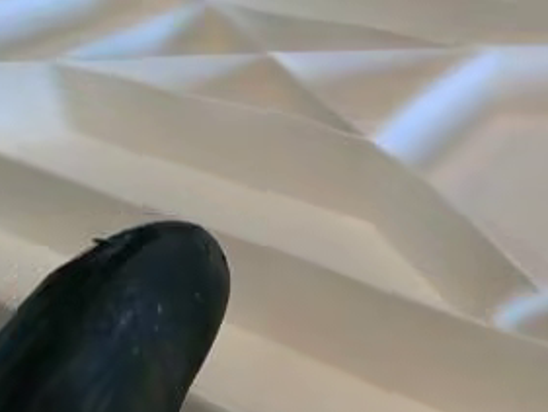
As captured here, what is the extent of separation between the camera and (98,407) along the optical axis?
73mm

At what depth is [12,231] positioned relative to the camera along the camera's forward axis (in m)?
0.238

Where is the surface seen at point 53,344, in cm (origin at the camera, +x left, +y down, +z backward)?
(1.9, 1.2, -7.2)

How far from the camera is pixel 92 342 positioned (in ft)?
0.244

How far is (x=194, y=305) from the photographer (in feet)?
0.311

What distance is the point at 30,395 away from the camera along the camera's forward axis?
6.8cm

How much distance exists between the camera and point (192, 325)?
0.094 meters

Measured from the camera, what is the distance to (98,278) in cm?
8.0

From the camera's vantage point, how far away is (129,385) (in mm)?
78

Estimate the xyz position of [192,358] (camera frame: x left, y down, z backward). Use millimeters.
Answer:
(9, 18, -95)

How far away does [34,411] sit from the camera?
6.7cm

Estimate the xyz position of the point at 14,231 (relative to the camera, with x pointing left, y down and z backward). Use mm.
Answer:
(73, 7, -238)
